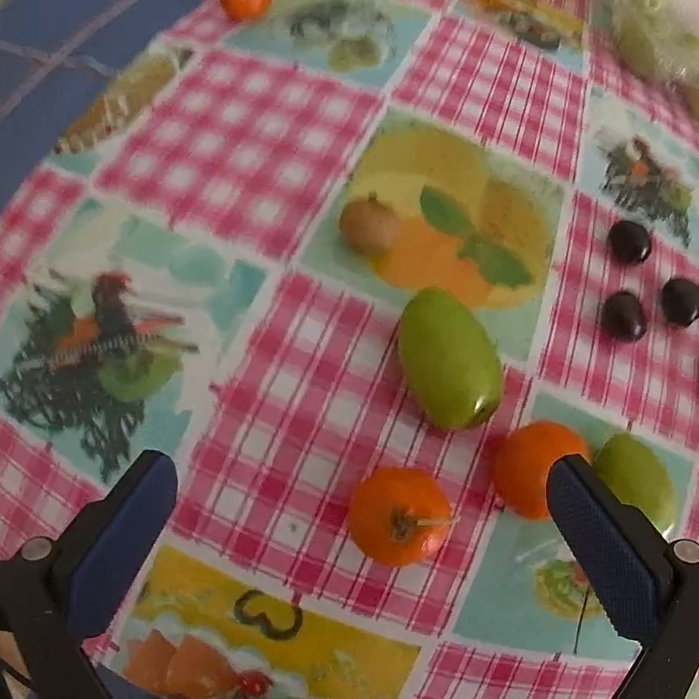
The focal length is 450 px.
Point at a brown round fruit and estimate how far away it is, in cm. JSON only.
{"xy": [368, 223], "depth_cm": 18.4}
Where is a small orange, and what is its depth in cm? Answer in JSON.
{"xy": [525, 455], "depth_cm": 15.1}
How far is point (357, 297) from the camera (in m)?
0.19
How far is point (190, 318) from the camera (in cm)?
18.1
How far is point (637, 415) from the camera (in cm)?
19.1
